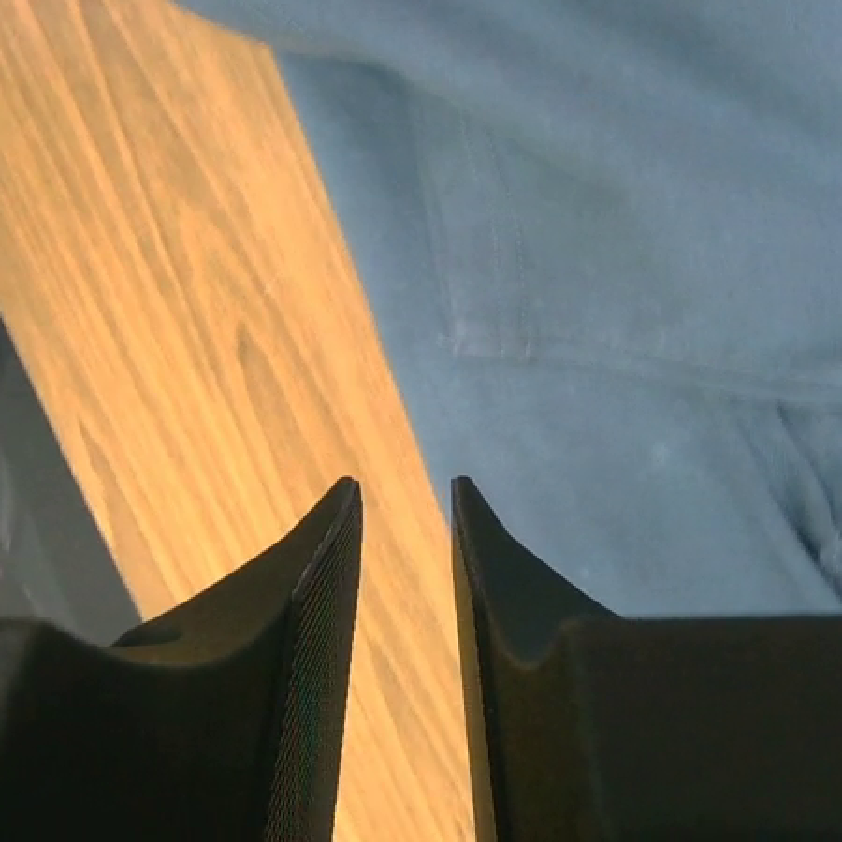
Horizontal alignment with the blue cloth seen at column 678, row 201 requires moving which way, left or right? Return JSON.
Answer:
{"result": "right"}
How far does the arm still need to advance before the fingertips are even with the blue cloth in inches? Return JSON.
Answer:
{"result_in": 2.5}
